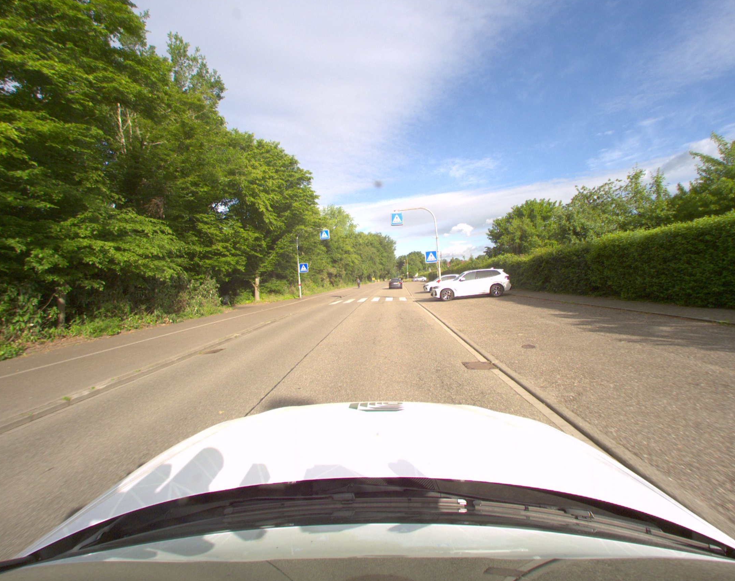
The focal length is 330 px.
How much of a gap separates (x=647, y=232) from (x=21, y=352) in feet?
61.0

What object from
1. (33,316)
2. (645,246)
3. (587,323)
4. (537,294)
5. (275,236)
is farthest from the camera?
(275,236)

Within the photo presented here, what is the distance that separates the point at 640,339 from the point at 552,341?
60.9 inches

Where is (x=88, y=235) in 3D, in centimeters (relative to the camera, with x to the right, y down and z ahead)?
(-756, -147, 897)

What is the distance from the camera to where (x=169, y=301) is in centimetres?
1690

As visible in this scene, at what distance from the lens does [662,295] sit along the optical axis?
1012 centimetres

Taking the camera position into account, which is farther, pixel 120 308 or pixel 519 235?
pixel 519 235

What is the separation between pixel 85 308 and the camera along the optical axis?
1296 centimetres

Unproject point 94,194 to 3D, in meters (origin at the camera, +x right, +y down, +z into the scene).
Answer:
(-8.39, -2.92, 10.12)

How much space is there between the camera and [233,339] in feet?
34.1

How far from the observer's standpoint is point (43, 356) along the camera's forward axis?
867 cm

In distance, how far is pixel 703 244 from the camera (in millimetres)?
8607

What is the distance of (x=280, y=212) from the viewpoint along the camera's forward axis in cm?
2740

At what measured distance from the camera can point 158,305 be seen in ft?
45.1

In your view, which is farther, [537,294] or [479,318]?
[537,294]

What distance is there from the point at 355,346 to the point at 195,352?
14.0ft

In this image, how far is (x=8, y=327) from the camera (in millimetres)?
9019

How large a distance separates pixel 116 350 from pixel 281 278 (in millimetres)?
24590

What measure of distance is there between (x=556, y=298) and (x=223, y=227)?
18.4 meters

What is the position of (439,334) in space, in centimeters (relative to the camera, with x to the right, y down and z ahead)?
(196, 118, 899)

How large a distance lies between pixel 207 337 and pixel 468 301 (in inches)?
506

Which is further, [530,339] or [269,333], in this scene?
[269,333]

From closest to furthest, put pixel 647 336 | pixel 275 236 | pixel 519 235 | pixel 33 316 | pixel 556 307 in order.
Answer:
pixel 647 336 → pixel 33 316 → pixel 556 307 → pixel 275 236 → pixel 519 235
